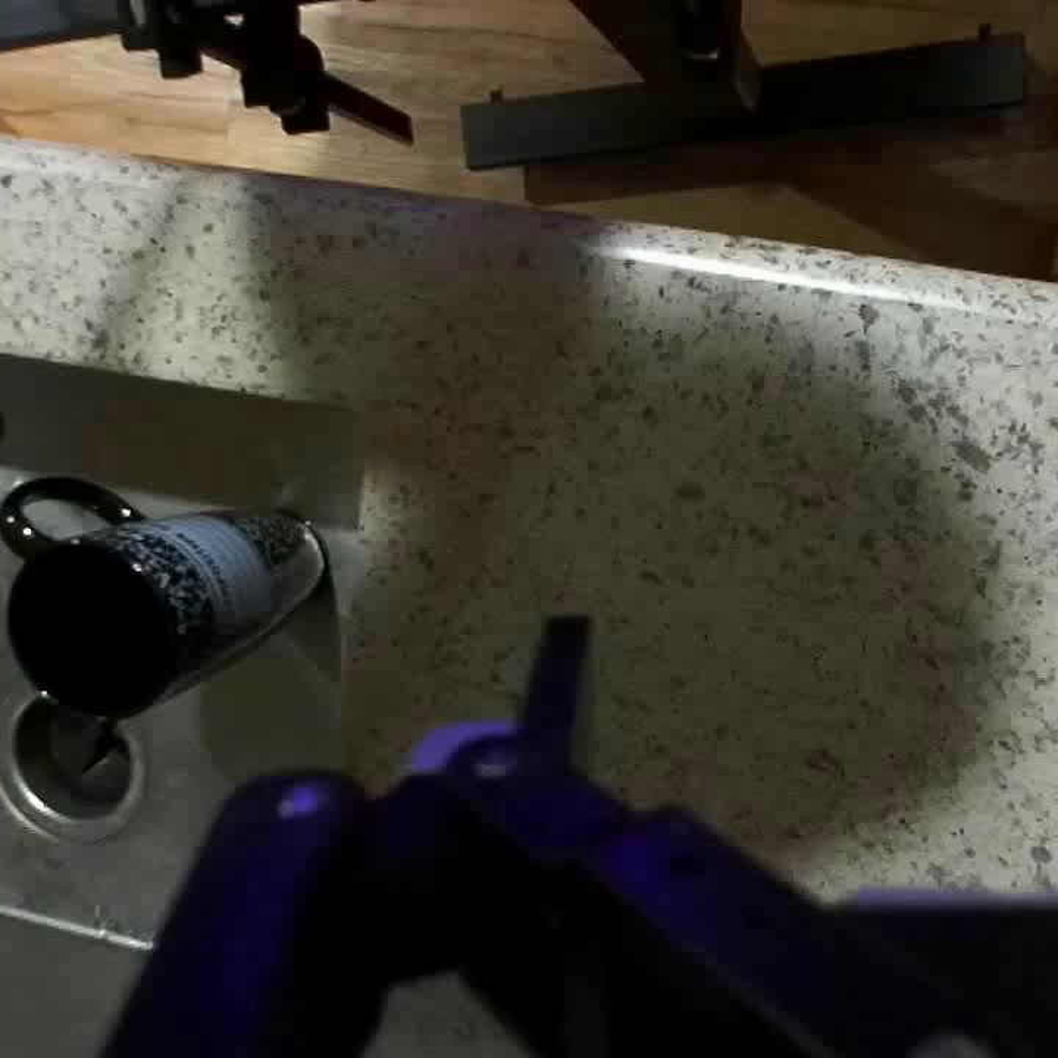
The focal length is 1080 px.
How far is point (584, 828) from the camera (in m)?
0.099
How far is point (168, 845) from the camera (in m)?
0.683
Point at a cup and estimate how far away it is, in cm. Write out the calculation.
Location: (150, 597)
Edge pixels: (133, 714), (165, 519)
Span in pixels = sqrt((165 - 133)^2 + (714 - 519)^2) = 198 px
True span ≈ 9.2 cm
Depth = focal length * true span / span in pixels = 1080 * 9.2 / 198 = 50.2 cm
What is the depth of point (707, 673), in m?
0.443
